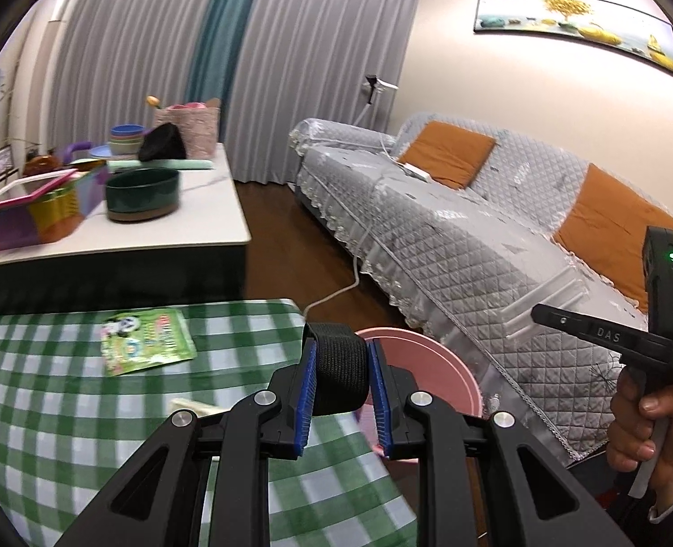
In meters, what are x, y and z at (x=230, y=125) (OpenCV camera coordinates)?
(-0.802, -1.108, 1.747)

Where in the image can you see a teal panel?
(209, 44)

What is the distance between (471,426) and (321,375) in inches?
2.56

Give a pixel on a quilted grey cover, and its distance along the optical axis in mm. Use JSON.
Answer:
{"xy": [456, 235], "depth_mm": 658}

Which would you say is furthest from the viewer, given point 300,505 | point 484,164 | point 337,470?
point 484,164

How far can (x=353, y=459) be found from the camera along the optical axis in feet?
0.737

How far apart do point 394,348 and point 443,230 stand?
1.253 feet

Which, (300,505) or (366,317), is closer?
(300,505)

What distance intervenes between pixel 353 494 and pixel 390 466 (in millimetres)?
117

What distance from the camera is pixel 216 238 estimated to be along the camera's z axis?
34.5 cm

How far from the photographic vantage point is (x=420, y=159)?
140.7cm

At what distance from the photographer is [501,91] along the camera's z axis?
44.53 inches

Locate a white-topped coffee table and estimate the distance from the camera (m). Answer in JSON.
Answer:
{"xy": [201, 209], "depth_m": 0.419}

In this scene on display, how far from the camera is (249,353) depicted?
0.318 metres

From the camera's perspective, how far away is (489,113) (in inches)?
48.98

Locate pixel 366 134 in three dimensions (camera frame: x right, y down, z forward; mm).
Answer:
(196, -949, 1710)

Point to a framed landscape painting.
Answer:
(576,23)

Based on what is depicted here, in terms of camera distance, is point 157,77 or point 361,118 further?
point 361,118

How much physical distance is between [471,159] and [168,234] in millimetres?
1396

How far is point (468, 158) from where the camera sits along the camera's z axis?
4.018 feet

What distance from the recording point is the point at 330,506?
178 mm
